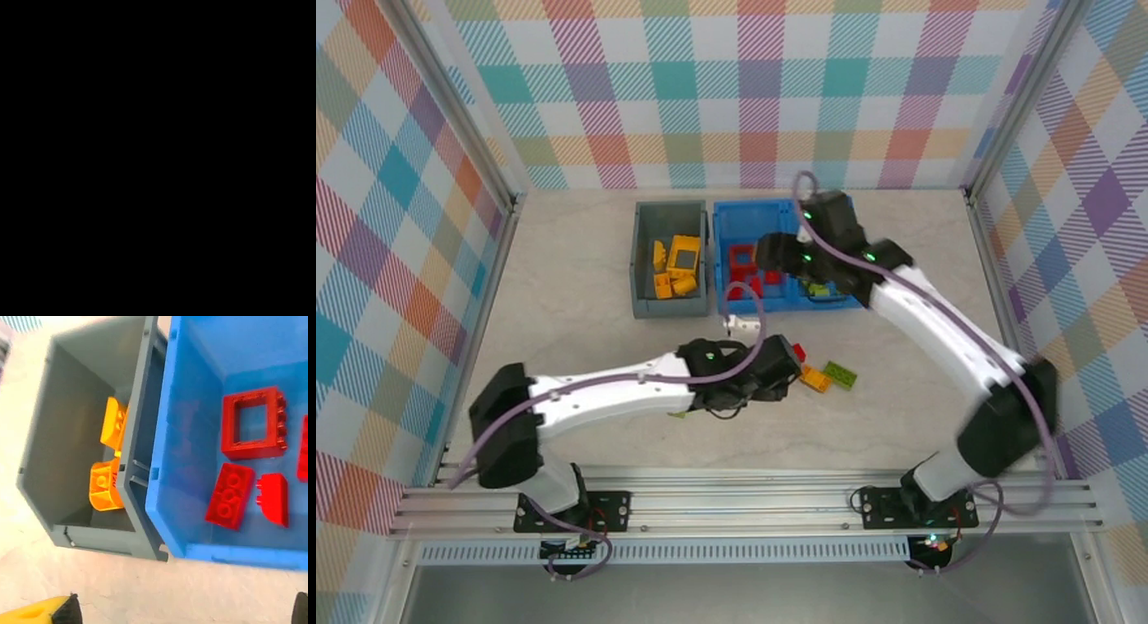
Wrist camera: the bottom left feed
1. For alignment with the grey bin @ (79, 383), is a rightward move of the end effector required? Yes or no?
no
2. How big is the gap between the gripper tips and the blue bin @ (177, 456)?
Close to 20.9 cm.
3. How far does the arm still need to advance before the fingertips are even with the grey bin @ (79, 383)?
It's 36.4 cm.
